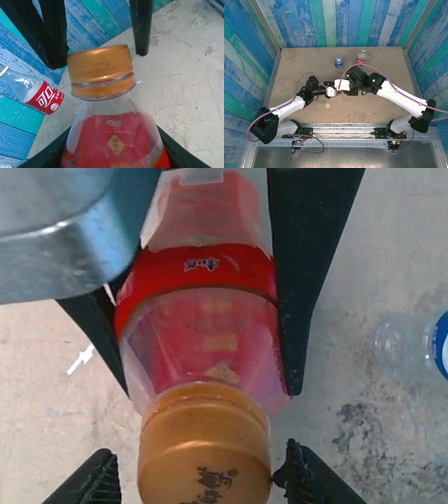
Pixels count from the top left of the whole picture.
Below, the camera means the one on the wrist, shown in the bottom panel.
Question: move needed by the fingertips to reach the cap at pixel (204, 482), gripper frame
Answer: Right 0.001 m, then down 0.000 m, then back 0.004 m.

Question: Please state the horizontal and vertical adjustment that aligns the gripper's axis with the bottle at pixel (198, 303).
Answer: Left 0.000 m, then up 0.019 m.

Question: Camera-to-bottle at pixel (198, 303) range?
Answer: 0.123 m.

